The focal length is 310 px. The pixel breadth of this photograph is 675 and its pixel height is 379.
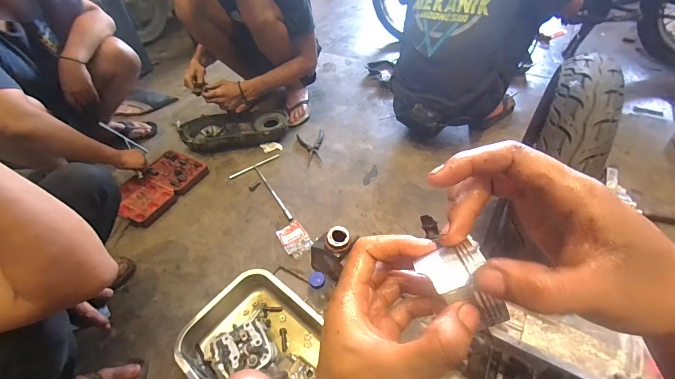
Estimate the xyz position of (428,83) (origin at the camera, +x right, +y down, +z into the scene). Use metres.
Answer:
(0.306, -0.356, 1.047)

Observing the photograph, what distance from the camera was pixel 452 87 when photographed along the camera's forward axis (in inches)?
41.73

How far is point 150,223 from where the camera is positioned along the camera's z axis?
1.022m

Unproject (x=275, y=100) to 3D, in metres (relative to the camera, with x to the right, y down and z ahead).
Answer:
(-0.303, -0.431, 1.508)

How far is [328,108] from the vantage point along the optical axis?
1400 millimetres

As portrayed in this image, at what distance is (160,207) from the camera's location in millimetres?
1040

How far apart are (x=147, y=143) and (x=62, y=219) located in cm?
105.0

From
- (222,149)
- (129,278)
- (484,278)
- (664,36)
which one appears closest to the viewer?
(484,278)

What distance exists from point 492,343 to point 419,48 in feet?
2.956

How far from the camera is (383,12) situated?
1.864 metres

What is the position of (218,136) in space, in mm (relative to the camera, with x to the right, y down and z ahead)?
(-497, -222, 1296)

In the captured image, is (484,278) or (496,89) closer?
(484,278)

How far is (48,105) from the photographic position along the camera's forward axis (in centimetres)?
94.4

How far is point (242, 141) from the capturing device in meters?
1.231

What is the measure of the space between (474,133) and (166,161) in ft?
3.909

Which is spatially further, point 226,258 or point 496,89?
point 496,89

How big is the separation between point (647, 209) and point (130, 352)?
1.435m

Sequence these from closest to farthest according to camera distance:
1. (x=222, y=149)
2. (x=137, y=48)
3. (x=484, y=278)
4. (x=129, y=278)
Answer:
(x=484, y=278) < (x=129, y=278) < (x=222, y=149) < (x=137, y=48)

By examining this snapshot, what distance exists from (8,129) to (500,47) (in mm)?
1403

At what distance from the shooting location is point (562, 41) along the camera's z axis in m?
1.814

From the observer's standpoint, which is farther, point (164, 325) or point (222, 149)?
point (222, 149)

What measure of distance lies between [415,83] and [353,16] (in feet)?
4.936

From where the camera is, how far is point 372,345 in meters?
0.164
